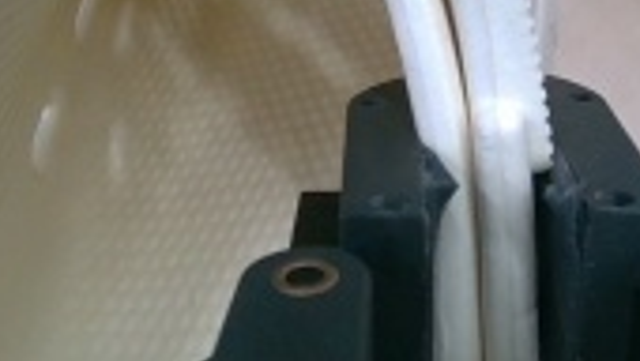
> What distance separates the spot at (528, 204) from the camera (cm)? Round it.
Roughly 9 centimeters
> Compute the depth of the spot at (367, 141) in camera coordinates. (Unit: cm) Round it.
Roughly 9 centimeters
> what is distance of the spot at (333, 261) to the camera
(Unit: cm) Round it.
Roughly 8 centimeters
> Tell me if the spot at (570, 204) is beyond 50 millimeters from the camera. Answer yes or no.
Yes
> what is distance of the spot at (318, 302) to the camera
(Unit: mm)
Roughly 70 millimeters
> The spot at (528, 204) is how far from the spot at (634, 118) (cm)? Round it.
Roughly 17 centimeters
